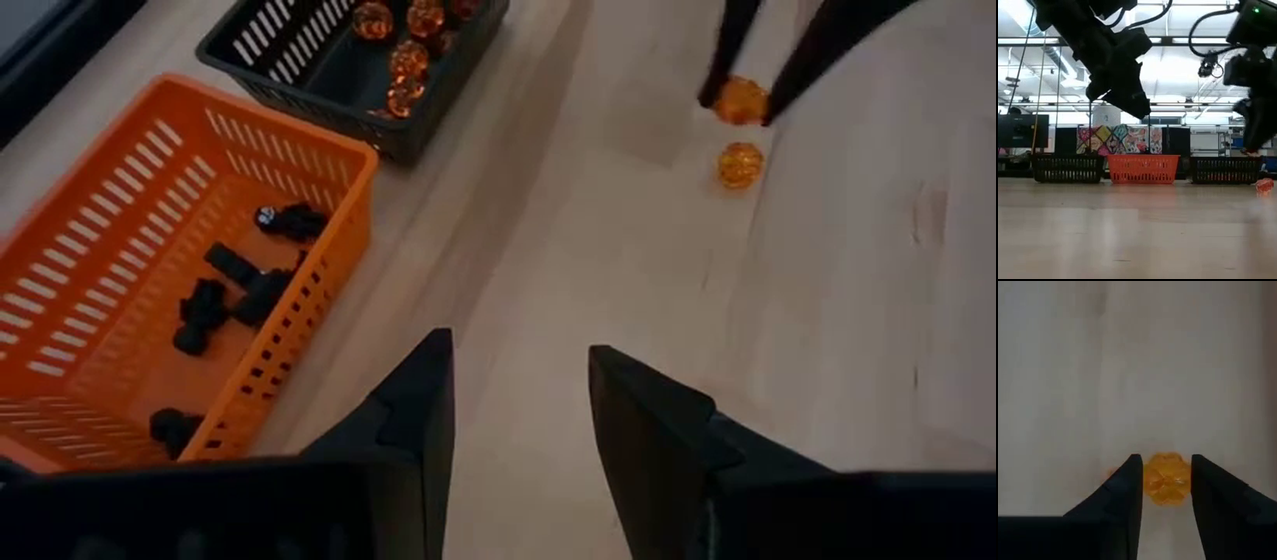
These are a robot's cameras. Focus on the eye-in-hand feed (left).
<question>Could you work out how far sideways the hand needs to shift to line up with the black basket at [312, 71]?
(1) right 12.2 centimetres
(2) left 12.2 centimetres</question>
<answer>(2)</answer>
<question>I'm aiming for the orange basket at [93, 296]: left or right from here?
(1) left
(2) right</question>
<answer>(1)</answer>
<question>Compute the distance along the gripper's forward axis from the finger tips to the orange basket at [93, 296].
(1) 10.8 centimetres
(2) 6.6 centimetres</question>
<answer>(1)</answer>
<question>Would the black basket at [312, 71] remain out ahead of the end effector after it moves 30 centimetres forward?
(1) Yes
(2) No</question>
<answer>(2)</answer>
